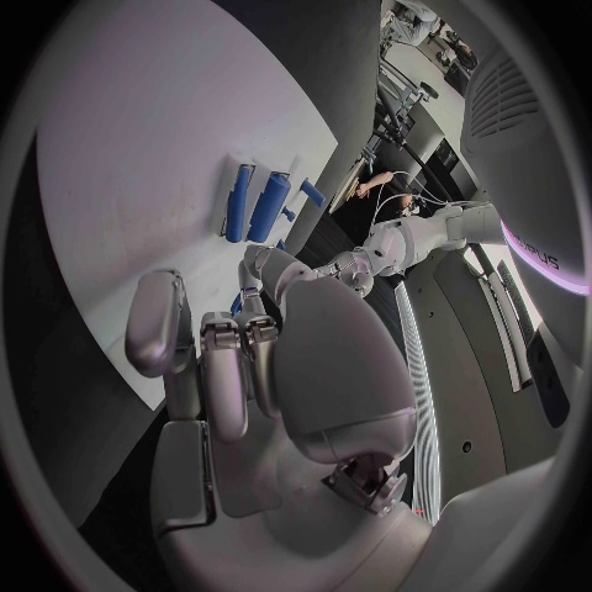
Query: How far from the camera would you say the spot at <407, 248> is (mm)? Return JSON.
Result: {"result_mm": 375}
Query: Give me the direct distance from the spot at <213, 212> to the spot at <432, 331>. In mm, please. Return JSON.
Result: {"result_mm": 2431}
Query: What's the distance to the spot at <384, 157> from the camera position (mm)? Return JSON.
Result: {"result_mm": 1190}
